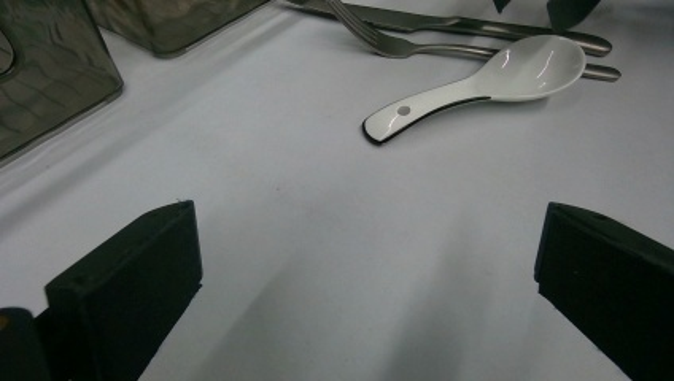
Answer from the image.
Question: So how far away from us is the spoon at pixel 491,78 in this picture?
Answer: Around 185 mm.

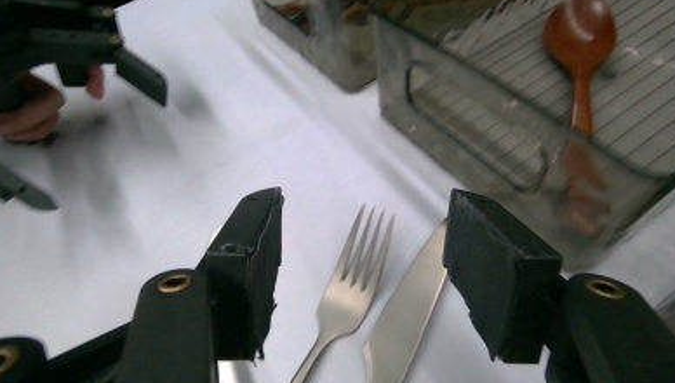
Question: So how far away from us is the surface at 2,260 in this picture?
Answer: Around 234 mm.

